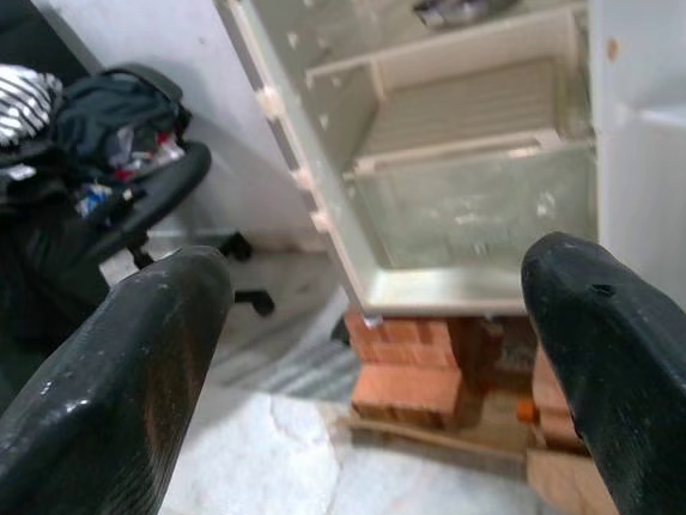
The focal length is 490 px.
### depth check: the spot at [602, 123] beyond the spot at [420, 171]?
No.

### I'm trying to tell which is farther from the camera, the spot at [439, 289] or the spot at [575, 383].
The spot at [439, 289], it's more distant.

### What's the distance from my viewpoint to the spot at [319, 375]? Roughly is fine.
Somewhere near 1113 millimetres.

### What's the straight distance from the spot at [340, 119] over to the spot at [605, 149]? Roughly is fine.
Somewhere around 473 millimetres.

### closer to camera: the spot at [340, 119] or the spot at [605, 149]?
It looks like the spot at [605, 149] is nearer.

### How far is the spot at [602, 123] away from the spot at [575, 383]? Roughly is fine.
Roughly 412 millimetres in a straight line.

